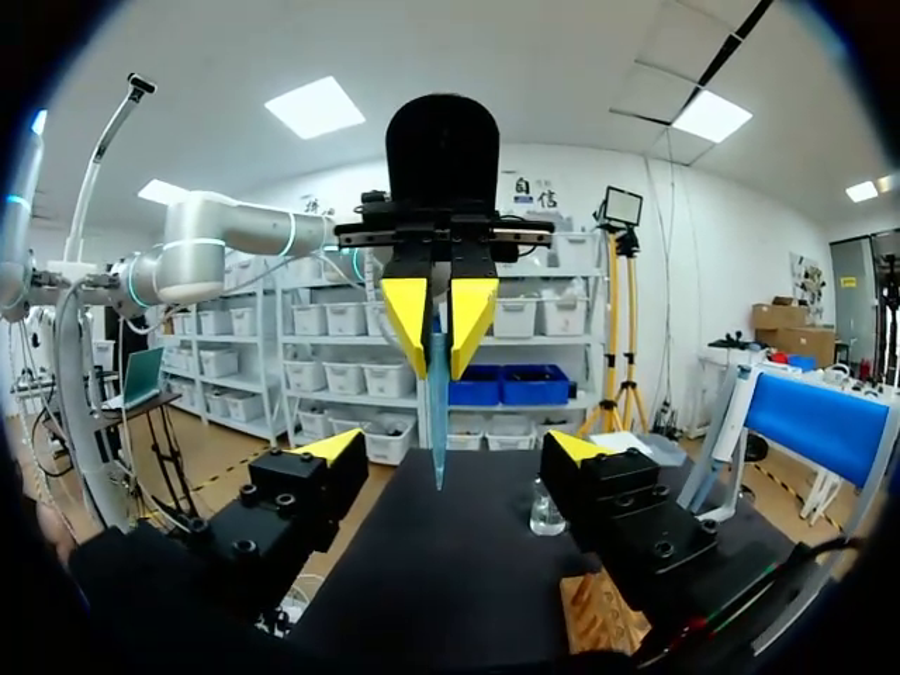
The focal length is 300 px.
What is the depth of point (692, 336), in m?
2.085
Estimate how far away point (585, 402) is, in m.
1.741
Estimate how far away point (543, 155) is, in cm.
223.2
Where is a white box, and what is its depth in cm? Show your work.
Pixel: (345, 317)
Opposite edges: (344, 302), (348, 336)
Span in the image = √((348 - 344)² + (336 - 302)²) = 34 px
Physical span ≈ 23.8 cm
Distance = focal length × physical span / span in the image = 300 × 23.8 / 34 = 210.0 cm
